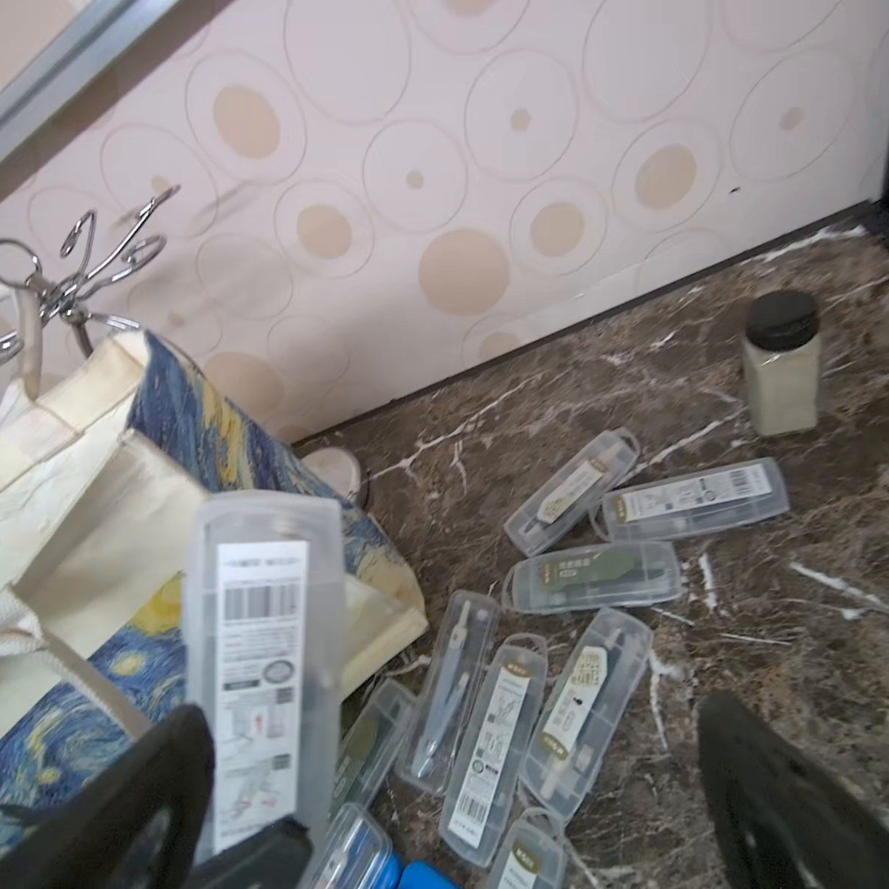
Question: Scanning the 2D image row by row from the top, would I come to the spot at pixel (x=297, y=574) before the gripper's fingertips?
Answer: yes

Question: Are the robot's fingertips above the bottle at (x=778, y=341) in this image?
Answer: no

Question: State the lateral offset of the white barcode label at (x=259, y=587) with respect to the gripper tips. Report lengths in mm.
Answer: left 57 mm

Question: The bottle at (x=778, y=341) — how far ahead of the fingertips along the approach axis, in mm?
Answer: 261 mm

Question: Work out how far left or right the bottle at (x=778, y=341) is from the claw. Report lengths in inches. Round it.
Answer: right 8 in

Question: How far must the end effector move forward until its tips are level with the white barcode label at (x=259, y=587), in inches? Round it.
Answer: 2 in

